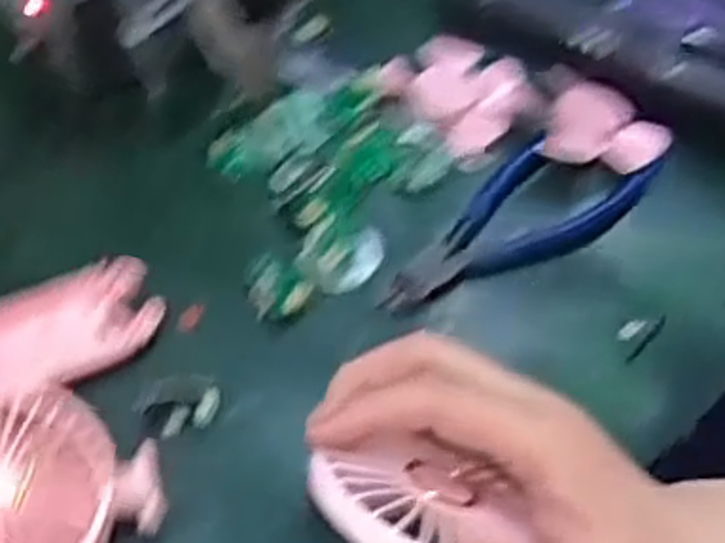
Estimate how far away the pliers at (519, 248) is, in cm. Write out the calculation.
Opposite edges: (400, 272), (655, 175)
True span parallel to the image plane ~ 12.6 cm
Apparent span = sqrt((655 - 400)**2 + (272 - 175)**2) = 273 px
Focal length ~ 1080 px
Depth = focal length * true span / apparent span = 1080 * 12.6 / 273 = 49.8 cm
